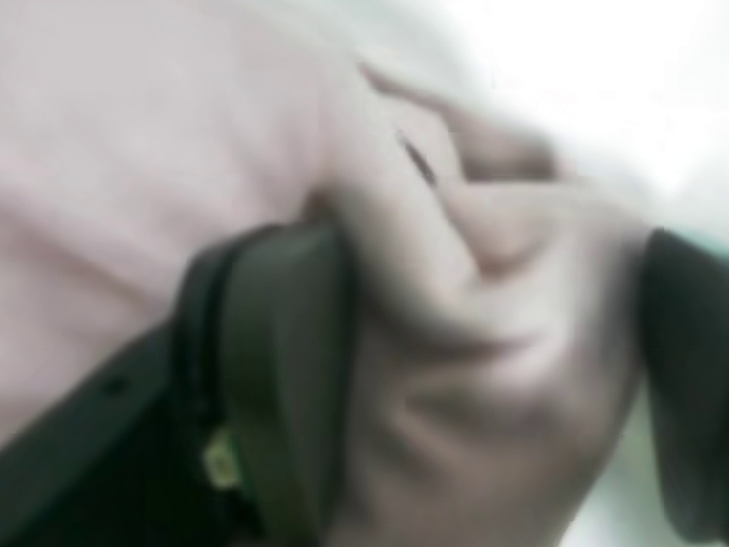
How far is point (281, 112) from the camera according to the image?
116 millimetres

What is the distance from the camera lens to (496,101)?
0.129m

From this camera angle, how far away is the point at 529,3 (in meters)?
0.127

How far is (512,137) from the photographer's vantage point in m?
0.130

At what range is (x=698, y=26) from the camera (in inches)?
4.77

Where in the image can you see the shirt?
(493, 289)
